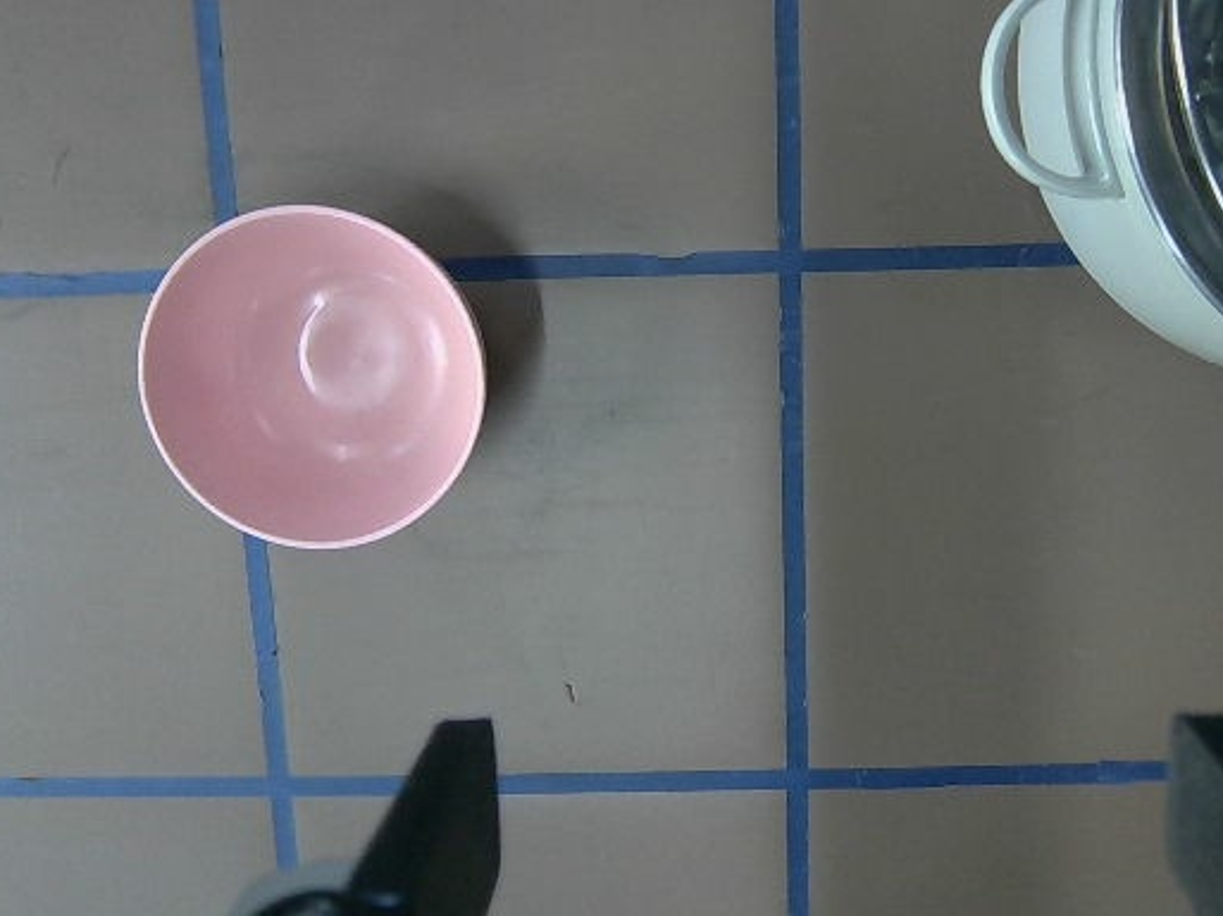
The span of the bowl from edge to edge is 13.3 cm.
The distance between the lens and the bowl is 47.2 cm.
